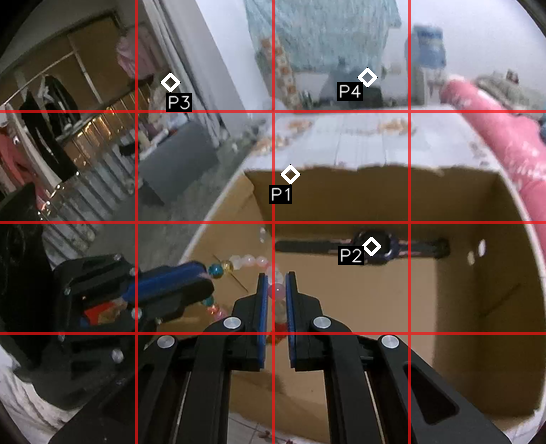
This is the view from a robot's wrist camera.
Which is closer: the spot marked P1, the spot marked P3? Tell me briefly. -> the spot marked P1
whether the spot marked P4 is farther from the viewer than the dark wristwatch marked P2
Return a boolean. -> True
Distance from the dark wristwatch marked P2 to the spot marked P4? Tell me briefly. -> Straight line: 1914 mm.
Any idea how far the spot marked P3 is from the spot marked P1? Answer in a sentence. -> I get 1912 mm.
